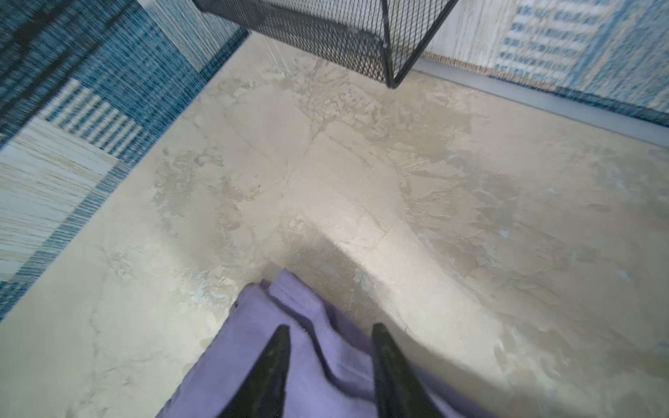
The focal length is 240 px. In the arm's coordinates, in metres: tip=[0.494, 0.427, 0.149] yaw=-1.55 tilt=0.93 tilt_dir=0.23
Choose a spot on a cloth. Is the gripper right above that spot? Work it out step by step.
Cloth: at (331, 372)
Spot straight below the gripper: (370, 333)
Error right in the picture: about -0.033 m
Error up in the picture: about -0.026 m
Picture right, in the arm's axes = (cos(yaw), sin(yaw)) = (cos(-1.55), sin(-1.55)) = (0.021, -1.000)
Picture up, in the arm's axes = (-sin(yaw), cos(yaw)) = (1.000, 0.021)
Move = error right * picture right + error up * picture up = -0.033 * (0.021, -1.000) + (-0.026) * (1.000, 0.021) = (-0.027, 0.032) m
New position = tip + move = (0.494, 0.427) + (-0.027, 0.032) = (0.467, 0.459) m
Length of the move = sqrt((-0.027)^2 + 0.032^2) = 0.042 m
Lined up (within 0.02 m)? 0.042 >= 0.02, so no
